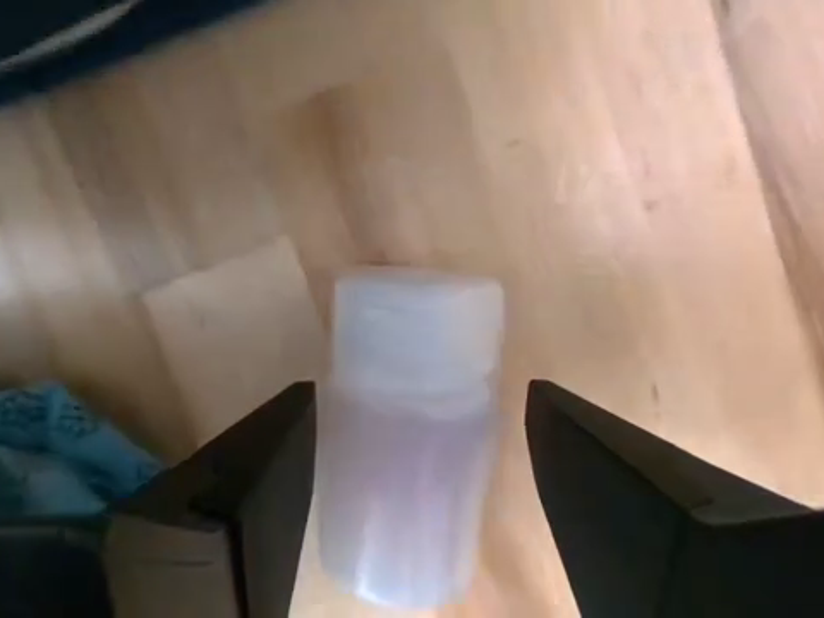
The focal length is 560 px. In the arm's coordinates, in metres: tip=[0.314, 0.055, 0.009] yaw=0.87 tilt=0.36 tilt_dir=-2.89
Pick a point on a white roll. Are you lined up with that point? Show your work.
White roll: at (411, 436)
Going straight down, the gripper lands at: (423, 403)
Offset right in the image ≈ -0.003 m
Offset up in the image ≈ -0.008 m
Image right, in the arm's axes = (cos(yaw), sin(yaw)) = (cos(0.87), sin(0.87)) = (0.645, 0.764)
Image up, in the arm's axes = (-sin(yaw), cos(yaw)) = (-0.764, 0.645)
Move = offset right × image right + offset up × image up = -0.003 × (0.645, 0.764) + (-0.008) × (-0.764, 0.645) = (0.004, -0.007) m
New position = tip + move = (0.314, 0.055) + (0.004, -0.007) = (0.318, 0.048) m
Distance to move = √(0.004² + (-0.007)²) = 0.008 m
Lined up (within 0.02 m)? 0.008 < 0.02, so yes
